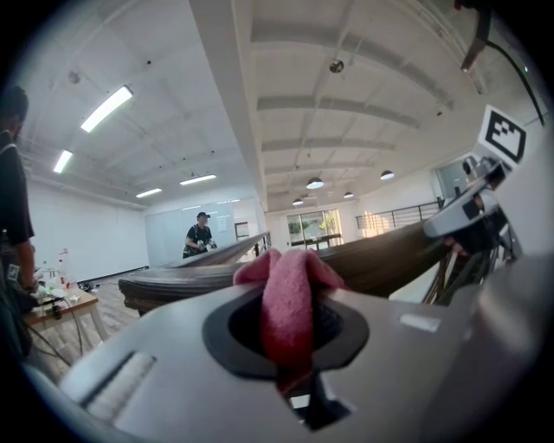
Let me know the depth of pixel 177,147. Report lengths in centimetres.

291.9

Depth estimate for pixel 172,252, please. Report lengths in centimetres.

423.0

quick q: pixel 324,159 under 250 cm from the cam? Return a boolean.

false

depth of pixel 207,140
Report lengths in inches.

120.5

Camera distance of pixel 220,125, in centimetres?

267.5

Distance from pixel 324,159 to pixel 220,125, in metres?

4.094

